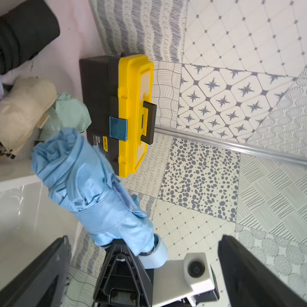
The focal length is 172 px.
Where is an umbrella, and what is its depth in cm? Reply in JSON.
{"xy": [88, 186], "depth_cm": 13.7}
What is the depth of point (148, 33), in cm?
53.1
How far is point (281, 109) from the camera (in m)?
0.610
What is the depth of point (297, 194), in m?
0.742
